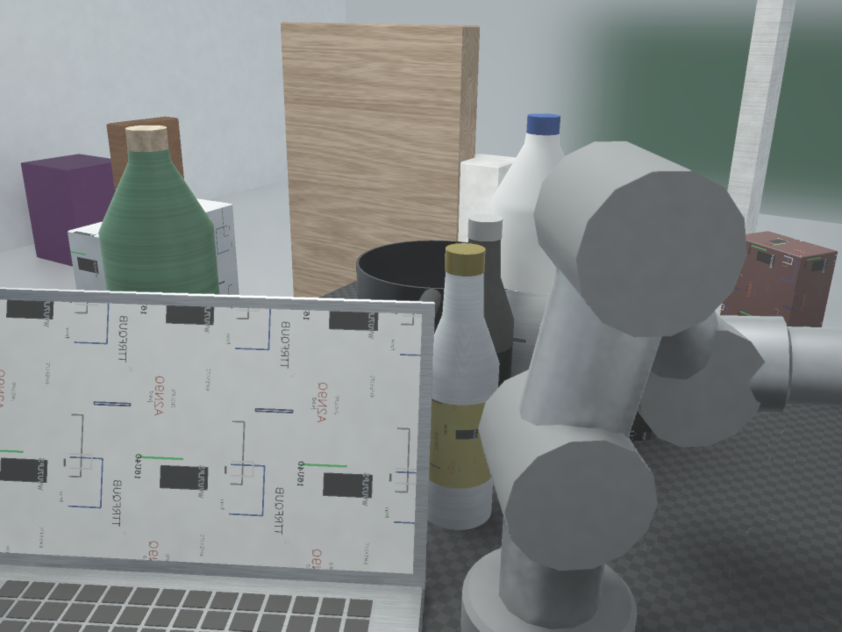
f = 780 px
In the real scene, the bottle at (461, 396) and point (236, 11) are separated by 4871 mm, point to point.
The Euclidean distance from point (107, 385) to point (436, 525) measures 282 mm.
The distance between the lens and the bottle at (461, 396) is 593 mm.
